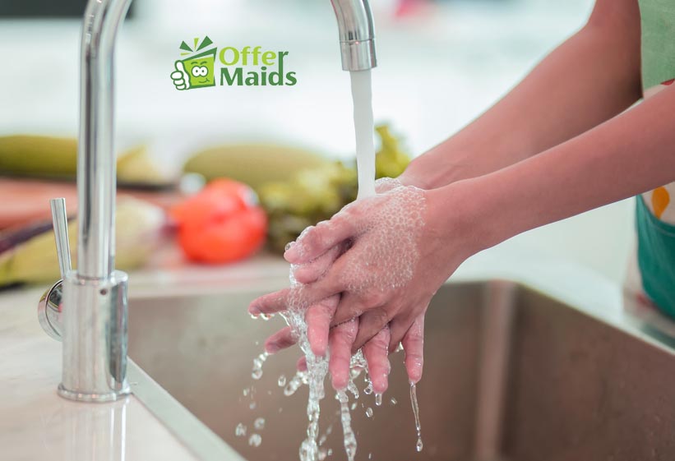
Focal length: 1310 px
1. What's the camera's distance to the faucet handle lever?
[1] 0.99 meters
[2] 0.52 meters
[1]
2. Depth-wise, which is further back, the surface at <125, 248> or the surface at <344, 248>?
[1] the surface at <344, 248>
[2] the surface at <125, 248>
[2]
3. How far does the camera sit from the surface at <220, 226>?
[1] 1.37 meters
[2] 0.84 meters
[1]
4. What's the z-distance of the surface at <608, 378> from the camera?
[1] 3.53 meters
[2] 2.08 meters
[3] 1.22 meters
[3]
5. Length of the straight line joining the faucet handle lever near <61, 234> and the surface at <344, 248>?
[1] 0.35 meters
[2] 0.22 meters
[2]
